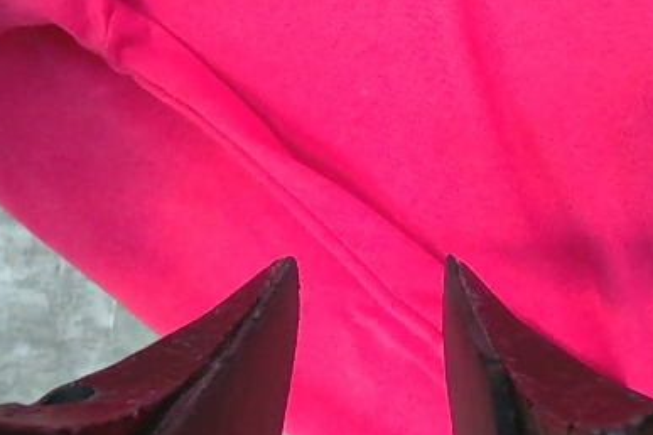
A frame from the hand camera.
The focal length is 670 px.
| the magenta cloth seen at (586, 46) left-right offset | right: 6.2 centimetres |
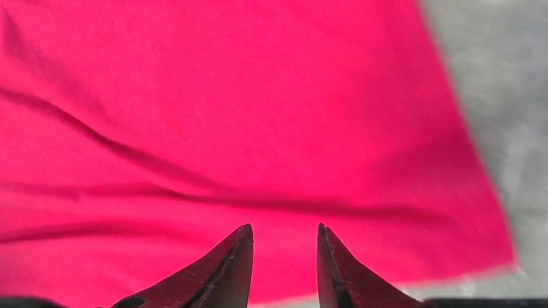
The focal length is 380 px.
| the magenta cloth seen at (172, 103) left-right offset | left: 6.9 centimetres |
